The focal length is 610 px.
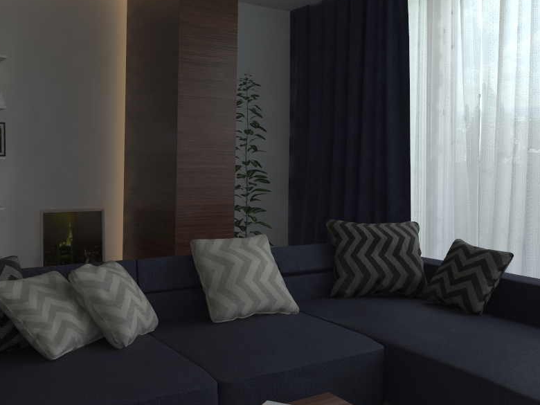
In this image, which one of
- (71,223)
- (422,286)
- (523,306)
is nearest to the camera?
(523,306)

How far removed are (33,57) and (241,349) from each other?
10.6 ft

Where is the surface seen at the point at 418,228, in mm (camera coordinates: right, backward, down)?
(929, -3805, 160)

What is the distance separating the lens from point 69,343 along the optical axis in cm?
249

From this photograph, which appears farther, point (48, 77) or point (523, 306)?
point (48, 77)

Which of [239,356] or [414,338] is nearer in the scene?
[239,356]

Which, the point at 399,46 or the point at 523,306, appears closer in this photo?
the point at 523,306

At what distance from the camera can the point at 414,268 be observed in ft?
11.7

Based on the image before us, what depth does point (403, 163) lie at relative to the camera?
4636 millimetres

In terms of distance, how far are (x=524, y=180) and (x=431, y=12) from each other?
56.2 inches

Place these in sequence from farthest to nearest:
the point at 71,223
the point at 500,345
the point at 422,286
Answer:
the point at 71,223, the point at 422,286, the point at 500,345

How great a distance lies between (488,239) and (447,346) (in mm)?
1649

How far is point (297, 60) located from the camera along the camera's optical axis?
5691 millimetres

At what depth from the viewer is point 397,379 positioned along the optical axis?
2727 millimetres

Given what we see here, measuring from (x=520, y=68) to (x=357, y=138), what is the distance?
1.57 meters

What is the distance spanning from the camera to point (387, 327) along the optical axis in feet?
9.59

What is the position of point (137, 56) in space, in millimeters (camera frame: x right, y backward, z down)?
(-1038, -4776, -1146)

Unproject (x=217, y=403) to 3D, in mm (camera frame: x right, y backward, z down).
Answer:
(-191, -2307, 732)

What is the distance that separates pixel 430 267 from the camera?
3.65 metres

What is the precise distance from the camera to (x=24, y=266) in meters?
4.83

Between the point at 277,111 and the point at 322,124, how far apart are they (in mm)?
594

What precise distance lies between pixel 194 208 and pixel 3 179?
1557 mm

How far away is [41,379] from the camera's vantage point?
2.24m
